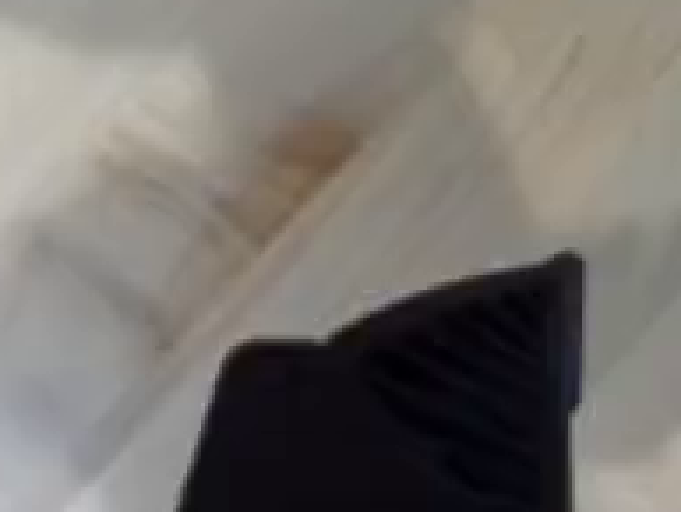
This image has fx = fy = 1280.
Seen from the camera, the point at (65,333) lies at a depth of 32.3 centimeters.
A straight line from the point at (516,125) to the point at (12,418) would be 14.1 centimeters long.
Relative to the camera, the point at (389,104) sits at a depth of 32.7 centimeters.
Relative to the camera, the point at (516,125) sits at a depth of 33.1 centimeters.
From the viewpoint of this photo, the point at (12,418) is 32.4 centimeters away.
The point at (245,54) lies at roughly 32.1 centimeters from the camera.
